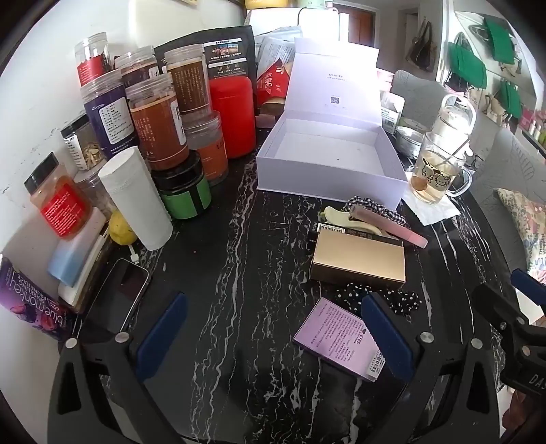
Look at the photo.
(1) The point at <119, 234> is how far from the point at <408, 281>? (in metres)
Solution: 0.375
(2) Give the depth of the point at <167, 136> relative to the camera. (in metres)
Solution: 0.206
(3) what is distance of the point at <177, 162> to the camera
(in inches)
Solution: 9.3
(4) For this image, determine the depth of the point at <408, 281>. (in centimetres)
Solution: 21.1
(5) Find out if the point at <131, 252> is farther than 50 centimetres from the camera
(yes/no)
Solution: no
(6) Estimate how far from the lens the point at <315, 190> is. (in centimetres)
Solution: 29.6
